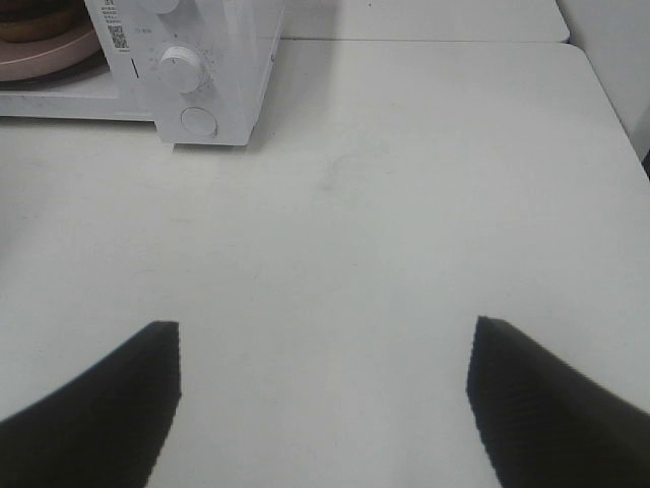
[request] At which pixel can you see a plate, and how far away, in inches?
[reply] (56, 49), 21 inches
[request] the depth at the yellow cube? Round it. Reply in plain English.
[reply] This photo doesn't show any yellow cube.
